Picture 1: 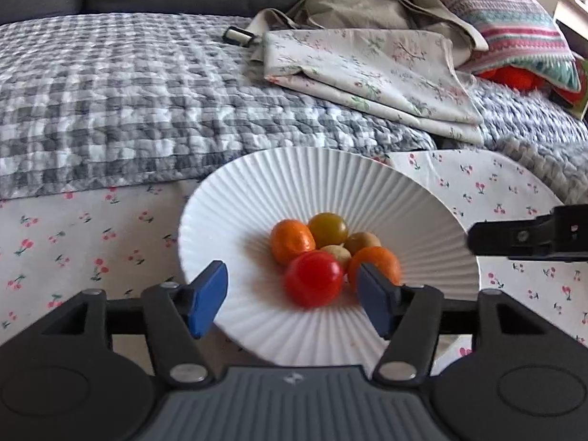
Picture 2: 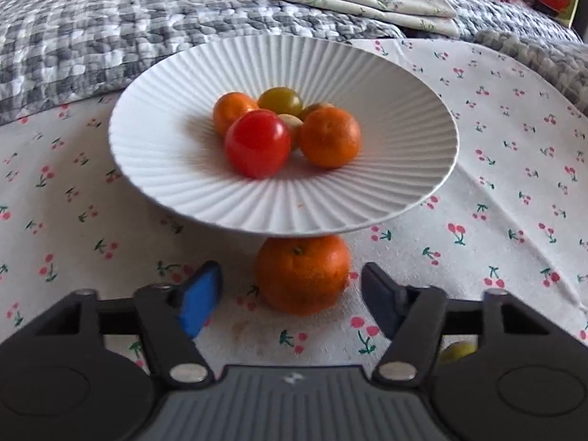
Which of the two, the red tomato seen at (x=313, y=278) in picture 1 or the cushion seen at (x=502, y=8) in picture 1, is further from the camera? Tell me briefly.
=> That would be the cushion.
